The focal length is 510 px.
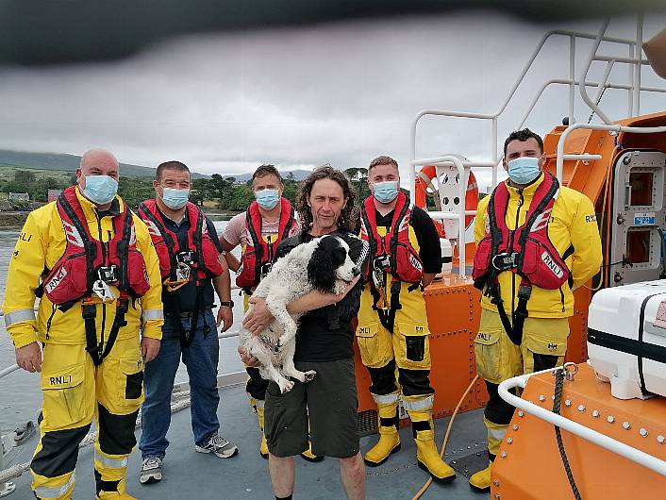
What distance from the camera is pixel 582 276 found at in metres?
2.30

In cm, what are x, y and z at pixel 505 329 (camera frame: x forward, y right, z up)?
(234, 79, -37)

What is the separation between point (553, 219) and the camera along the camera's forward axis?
7.30 feet

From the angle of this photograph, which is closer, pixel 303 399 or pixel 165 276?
pixel 303 399

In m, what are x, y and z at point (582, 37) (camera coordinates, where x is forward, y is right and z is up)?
(3.54, 1.74, 1.49)

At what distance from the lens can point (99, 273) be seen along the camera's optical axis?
2055mm

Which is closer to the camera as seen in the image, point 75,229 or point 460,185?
point 75,229

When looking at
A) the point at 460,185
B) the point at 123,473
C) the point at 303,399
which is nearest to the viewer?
the point at 303,399

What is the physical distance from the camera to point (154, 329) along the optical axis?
92.0 inches

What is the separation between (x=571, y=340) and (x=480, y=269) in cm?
131

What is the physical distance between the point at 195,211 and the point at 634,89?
10.1ft

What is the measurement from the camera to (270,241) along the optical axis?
280cm

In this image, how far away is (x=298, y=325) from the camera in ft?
6.12

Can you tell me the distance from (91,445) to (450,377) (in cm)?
221

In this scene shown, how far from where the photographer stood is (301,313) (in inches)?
71.7

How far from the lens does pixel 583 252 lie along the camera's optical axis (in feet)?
7.35

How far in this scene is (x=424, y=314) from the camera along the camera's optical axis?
103 inches

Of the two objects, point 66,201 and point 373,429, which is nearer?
point 66,201

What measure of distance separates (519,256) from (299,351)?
42.5 inches

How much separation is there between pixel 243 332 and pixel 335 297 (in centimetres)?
48

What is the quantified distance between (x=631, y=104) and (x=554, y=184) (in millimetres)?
1934

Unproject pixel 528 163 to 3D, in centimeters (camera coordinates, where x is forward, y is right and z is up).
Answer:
(228, 88, 39)

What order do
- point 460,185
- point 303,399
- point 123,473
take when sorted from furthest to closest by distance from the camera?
point 460,185, point 123,473, point 303,399
